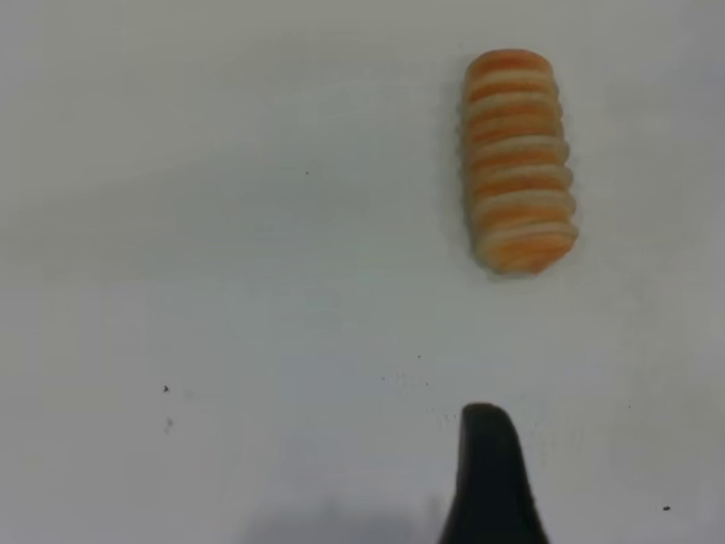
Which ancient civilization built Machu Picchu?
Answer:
The Inca civilization built Machu Picchu in the 15th century.
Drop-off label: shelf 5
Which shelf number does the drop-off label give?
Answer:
The drop-off label gives shelf 5.
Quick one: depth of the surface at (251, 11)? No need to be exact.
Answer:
~54 centimetres
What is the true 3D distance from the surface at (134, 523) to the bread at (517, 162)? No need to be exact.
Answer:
~31 centimetres
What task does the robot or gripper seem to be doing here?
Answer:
It seems to be reaching toward an item on the surface, perhaps to pick it up.
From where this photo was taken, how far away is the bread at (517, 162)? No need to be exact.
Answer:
~45 centimetres
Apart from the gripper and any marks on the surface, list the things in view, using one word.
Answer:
Bread
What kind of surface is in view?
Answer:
A white surface with small dark specks
